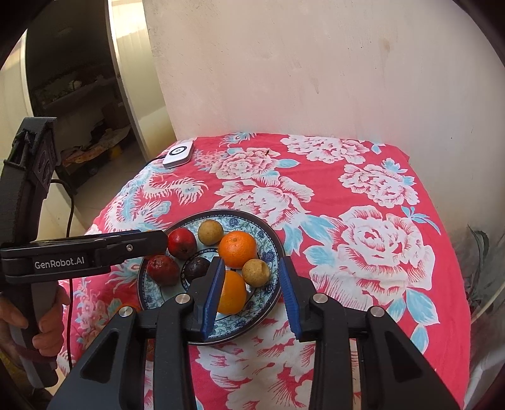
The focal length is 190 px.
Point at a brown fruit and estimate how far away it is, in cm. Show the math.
Location: (211, 232)
Endpoints: (199, 239), (220, 224)
Size in the image = √((220 - 199)² + (239 - 224)²) = 26 px
True size ≈ 2.7 cm
Depth = focal length · true size / size in the image = 190 · 2.7 / 26 = 19.7 cm
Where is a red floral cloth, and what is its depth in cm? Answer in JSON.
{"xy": [358, 225], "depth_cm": 19.6}
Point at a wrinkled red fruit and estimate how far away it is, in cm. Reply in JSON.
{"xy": [163, 271], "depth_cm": 15.3}
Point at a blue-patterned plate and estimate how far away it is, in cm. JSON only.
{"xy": [262, 299], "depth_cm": 14.6}
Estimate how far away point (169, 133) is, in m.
1.51
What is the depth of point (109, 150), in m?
2.16
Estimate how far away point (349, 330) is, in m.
0.06
